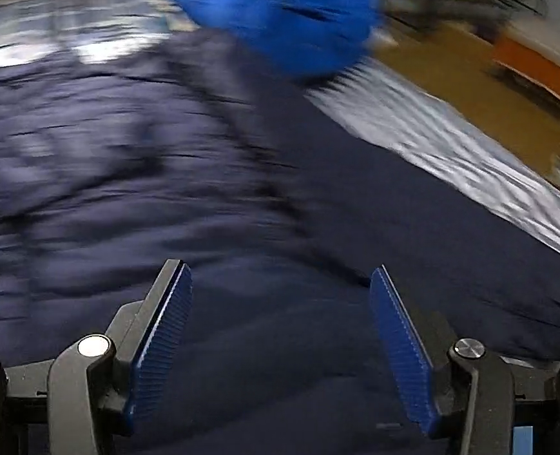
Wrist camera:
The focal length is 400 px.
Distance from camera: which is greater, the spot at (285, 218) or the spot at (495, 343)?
The spot at (285, 218).
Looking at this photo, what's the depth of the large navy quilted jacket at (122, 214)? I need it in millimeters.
About 342 mm.
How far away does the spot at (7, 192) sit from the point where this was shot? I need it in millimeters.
About 329 mm.
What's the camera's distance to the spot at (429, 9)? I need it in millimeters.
About 1643 mm.
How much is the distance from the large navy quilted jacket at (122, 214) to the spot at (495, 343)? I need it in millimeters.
About 342 mm.
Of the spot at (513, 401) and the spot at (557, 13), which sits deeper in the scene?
The spot at (557, 13).
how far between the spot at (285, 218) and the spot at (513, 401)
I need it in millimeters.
About 304 mm.
